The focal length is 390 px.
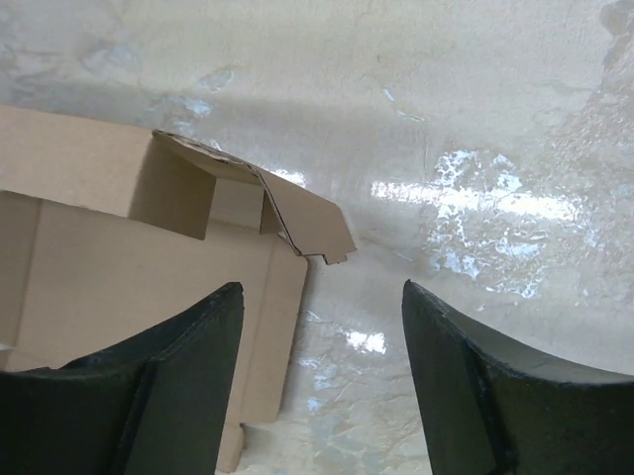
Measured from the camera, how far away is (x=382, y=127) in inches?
9.39

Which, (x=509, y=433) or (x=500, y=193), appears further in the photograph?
(x=500, y=193)

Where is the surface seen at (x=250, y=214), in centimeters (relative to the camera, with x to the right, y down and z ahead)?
(-4.9, -1.9, 25.8)

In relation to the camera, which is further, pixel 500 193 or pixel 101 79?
pixel 101 79

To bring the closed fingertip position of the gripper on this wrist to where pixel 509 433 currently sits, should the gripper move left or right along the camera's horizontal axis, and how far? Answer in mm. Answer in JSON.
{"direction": "right", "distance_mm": 32}

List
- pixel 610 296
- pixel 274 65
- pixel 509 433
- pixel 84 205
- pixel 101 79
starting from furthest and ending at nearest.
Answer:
pixel 101 79, pixel 274 65, pixel 610 296, pixel 84 205, pixel 509 433

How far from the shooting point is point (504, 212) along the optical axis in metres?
0.225

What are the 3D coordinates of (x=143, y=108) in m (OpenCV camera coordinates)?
(-0.129, -0.096, 0.274)

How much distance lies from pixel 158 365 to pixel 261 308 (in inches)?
7.30

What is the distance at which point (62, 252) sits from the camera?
0.289 meters

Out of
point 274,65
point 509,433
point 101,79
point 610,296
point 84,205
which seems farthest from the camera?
point 101,79

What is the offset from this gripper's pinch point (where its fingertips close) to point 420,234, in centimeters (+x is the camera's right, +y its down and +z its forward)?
(5.9, -2.4, 8.6)

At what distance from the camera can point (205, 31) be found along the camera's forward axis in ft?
0.860

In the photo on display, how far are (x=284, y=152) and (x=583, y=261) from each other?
7.40 inches

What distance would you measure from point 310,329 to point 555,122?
7.45 inches

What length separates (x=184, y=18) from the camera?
0.870 feet

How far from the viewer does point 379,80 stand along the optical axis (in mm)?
238

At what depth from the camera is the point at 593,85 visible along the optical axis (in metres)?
0.213

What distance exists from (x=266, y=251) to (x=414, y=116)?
0.125 metres

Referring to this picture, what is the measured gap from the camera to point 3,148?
133mm

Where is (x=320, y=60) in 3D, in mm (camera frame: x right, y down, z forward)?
(-3, -116, 246)

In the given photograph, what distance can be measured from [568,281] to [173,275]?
248 millimetres

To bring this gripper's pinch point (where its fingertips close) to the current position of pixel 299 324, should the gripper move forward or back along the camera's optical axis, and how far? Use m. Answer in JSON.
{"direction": "forward", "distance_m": 0.103}

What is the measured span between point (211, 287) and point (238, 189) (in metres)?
0.069

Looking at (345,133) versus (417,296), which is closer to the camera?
(417,296)

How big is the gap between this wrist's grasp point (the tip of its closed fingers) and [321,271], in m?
0.099

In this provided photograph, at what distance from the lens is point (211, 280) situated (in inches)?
10.43
